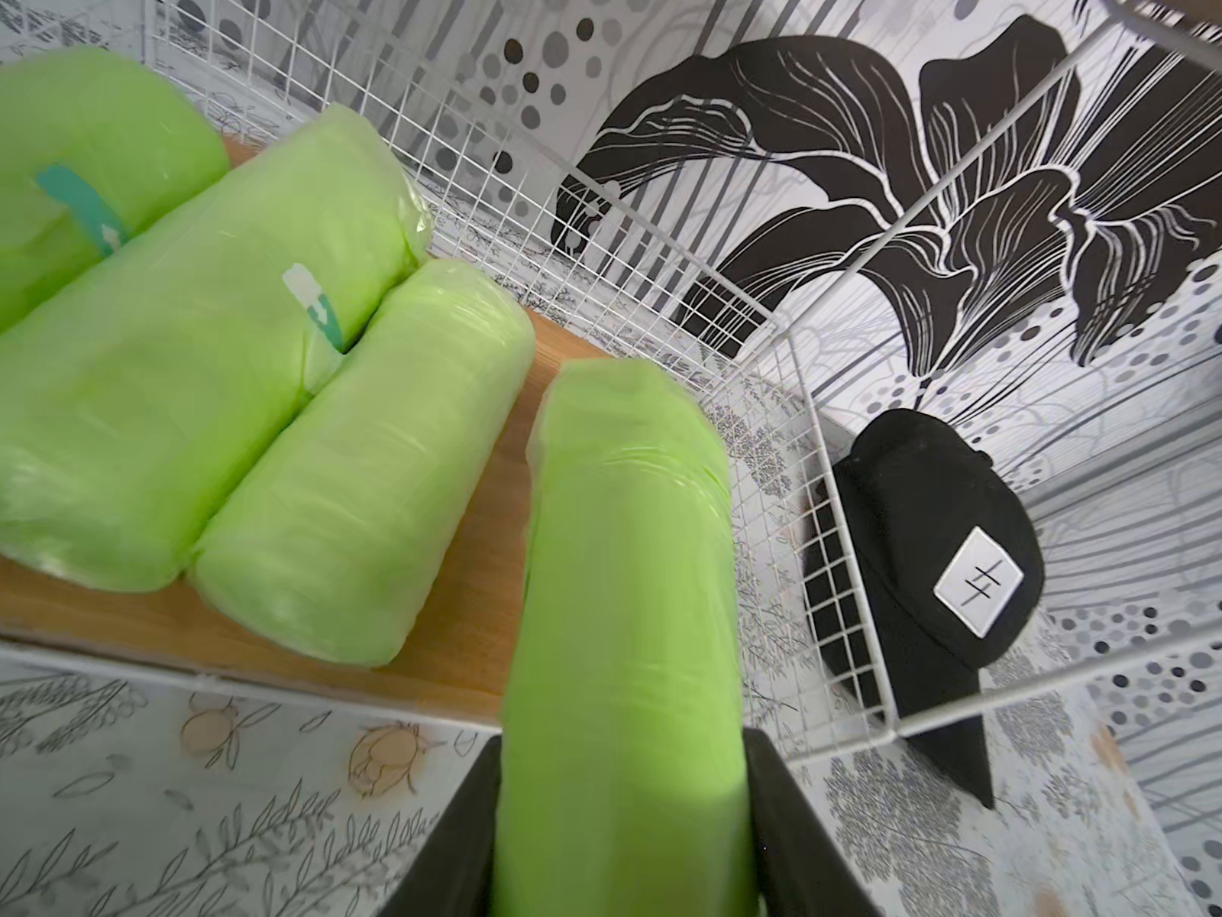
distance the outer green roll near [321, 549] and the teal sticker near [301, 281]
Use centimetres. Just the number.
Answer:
7.3
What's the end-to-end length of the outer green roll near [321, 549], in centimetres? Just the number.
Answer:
12.9
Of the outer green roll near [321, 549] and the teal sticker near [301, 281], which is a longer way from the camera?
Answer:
teal sticker
